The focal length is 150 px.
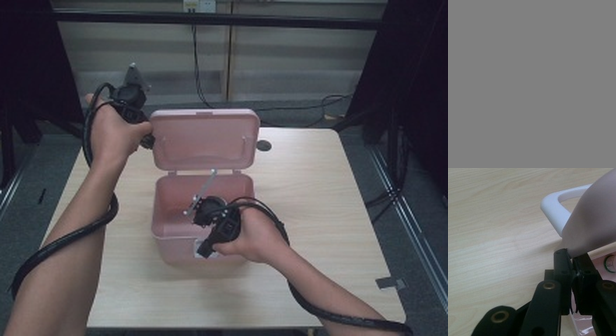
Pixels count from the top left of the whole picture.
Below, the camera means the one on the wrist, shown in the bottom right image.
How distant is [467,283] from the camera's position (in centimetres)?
32.6

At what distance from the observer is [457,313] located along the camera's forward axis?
0.32 meters

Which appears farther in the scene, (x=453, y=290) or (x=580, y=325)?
(x=453, y=290)

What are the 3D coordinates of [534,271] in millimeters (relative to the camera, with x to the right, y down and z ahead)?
(6, 41, 324)

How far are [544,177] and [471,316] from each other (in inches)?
13.11

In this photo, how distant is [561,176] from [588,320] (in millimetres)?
326

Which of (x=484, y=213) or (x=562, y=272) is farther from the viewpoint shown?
(x=484, y=213)

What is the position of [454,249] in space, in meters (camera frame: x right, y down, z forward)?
(-0.155, -0.005, 0.334)

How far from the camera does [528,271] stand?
325mm

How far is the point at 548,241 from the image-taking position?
33.0cm

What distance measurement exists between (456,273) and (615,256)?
31.8cm

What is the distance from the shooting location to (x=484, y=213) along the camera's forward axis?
341 millimetres

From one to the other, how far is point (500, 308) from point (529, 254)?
0.869 feet

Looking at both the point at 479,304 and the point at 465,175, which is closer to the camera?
the point at 479,304

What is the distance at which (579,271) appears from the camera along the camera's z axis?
3.19 inches

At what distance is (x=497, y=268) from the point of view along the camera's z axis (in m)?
0.33

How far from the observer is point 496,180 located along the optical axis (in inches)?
13.75
